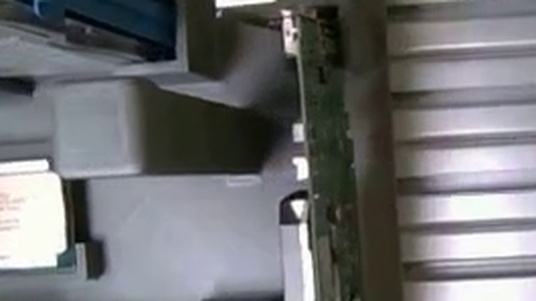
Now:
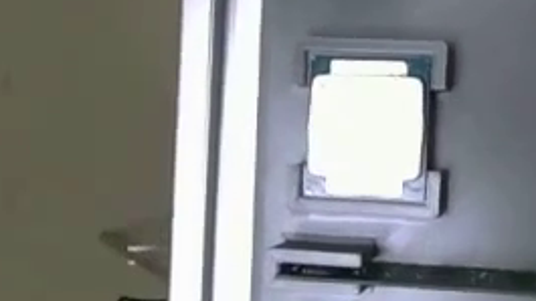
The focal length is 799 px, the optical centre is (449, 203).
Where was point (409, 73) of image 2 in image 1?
[50, 168]
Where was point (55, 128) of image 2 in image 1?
out of view
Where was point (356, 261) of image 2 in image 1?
out of view
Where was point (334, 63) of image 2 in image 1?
out of view
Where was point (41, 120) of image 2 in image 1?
out of view
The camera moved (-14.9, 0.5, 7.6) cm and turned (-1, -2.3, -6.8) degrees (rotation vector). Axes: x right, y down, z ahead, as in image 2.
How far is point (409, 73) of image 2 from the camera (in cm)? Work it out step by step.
Same point in image 1: (50, 168)
Lens distortion: small
Corrected for the turn = (50, 168) rotated by (1, 2.3, 6.8) degrees = (96, 111)
Shift in x = 96 - 409 = -313 px
Pixels from centre = 96 - 449 = -353 px
Depth = (focal length × move right - pixels from centre × move ahead) / shift = (799 × (-14.9) - (-353) × 7.6) / (-313) = (-11905.1 - (-2682.8)) / (-313) = -9222.3 / (-313) = 29.5 cm
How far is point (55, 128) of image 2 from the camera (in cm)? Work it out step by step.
Same point in image 1: out of view, so can't triangulate
Estimated depth ≈ 123.1 cm
